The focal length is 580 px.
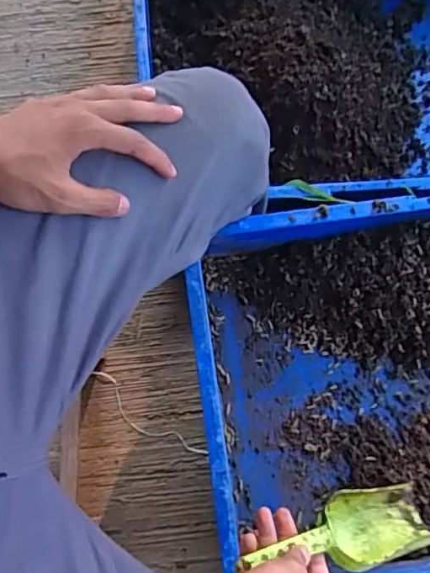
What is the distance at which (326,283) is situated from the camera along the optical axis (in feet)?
2.525

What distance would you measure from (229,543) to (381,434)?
0.255 metres

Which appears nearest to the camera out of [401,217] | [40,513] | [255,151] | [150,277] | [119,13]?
[40,513]

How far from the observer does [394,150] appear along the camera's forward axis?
102.7 centimetres

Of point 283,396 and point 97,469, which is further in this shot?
point 97,469

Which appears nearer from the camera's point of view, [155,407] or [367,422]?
[367,422]

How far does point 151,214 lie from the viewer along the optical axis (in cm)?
47.2

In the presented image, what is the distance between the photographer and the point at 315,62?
3.000 ft

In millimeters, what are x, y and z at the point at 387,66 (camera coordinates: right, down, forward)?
(298, -383, 1034)

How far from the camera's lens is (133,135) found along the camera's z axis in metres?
0.434

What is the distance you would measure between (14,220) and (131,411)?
0.593 meters

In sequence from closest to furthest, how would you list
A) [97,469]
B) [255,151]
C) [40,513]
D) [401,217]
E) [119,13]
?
1. [40,513]
2. [255,151]
3. [401,217]
4. [97,469]
5. [119,13]

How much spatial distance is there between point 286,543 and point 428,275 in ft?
1.287

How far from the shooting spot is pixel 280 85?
36.23 inches

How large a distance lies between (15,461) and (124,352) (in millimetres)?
565

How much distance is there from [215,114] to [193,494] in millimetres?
647

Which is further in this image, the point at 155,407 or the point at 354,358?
the point at 155,407

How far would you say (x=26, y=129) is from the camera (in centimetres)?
39.9

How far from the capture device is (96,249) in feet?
1.464

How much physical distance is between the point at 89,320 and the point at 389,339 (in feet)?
1.511

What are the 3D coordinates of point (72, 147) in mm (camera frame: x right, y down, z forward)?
(-103, -99, 409)

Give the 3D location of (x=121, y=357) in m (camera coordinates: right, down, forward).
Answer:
(-0.158, 0.118, 0.959)

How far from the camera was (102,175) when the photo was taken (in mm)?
448
